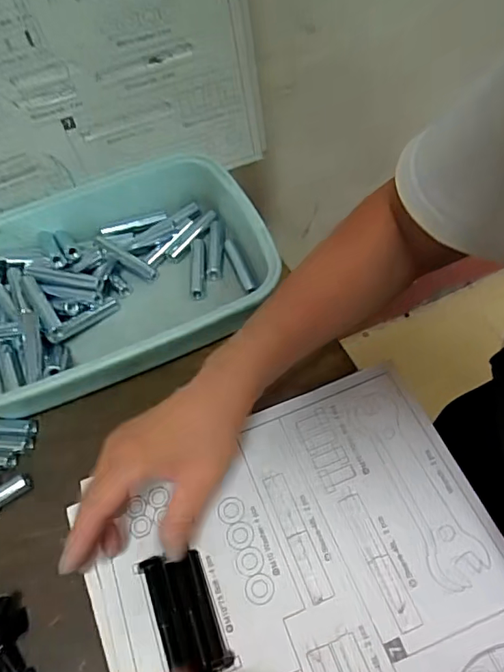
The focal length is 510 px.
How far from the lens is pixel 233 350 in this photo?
0.362m

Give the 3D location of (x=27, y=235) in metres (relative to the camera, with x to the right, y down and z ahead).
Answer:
(-0.240, -0.105, 0.575)

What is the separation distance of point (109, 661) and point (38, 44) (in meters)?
0.523

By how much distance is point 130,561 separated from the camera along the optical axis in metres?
0.367

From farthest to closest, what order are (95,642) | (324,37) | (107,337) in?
(324,37), (107,337), (95,642)

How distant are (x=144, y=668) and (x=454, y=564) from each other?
0.223 m

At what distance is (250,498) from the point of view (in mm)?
382

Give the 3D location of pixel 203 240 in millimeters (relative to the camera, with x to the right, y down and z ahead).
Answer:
(-53, -103, 577)

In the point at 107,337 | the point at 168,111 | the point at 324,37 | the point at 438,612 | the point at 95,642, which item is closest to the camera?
the point at 438,612

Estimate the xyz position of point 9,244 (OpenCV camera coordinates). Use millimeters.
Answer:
(-257, -95, 571)

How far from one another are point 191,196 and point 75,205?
127 millimetres

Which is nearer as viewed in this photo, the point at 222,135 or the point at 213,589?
the point at 213,589

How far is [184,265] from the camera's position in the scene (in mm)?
571

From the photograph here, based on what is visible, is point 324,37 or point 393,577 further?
point 324,37

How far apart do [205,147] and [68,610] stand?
0.505m

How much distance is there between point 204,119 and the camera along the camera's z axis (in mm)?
616

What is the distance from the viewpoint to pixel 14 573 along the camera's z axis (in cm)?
38.9

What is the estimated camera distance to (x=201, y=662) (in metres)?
0.310

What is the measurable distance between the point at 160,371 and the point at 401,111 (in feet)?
2.595

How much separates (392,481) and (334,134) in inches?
29.00

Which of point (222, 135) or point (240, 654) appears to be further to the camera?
point (222, 135)

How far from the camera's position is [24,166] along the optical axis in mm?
579

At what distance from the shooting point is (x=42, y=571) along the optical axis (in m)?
0.388
